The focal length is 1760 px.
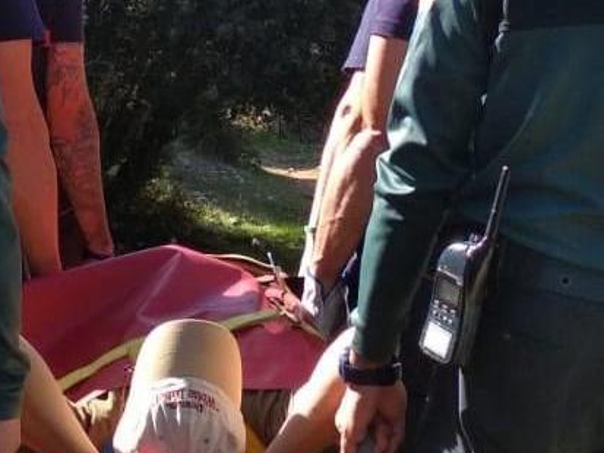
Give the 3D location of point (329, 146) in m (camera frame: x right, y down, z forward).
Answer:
(0.07, -0.19, 4.18)

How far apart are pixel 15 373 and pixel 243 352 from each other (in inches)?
56.4

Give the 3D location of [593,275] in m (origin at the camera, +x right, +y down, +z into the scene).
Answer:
(0.49, 0.08, 2.95)

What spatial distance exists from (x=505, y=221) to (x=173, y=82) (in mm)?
13248

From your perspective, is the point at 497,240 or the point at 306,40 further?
the point at 306,40

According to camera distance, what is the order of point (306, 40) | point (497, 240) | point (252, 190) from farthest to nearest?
1. point (252, 190)
2. point (306, 40)
3. point (497, 240)

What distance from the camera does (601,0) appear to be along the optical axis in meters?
2.92

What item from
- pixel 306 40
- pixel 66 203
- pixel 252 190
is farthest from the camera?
pixel 252 190

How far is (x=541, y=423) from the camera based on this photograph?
297 cm

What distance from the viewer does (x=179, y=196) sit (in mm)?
18569

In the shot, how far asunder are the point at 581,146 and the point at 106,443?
1.79 metres

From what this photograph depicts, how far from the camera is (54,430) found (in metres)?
3.92

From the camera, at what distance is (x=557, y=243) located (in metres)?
2.97

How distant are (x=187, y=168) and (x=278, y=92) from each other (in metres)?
6.64

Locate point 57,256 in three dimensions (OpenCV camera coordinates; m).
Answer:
(-0.61, 0.07, 4.39)

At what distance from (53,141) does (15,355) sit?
1.61 metres

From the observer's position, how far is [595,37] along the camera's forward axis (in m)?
2.92

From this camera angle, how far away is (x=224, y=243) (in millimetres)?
18061

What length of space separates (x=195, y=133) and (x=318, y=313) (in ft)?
42.4

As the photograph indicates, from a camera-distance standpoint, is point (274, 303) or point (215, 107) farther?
point (215, 107)

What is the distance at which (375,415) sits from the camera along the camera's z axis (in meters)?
3.21

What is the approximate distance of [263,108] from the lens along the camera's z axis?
53.5 ft

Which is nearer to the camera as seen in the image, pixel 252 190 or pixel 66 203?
pixel 66 203
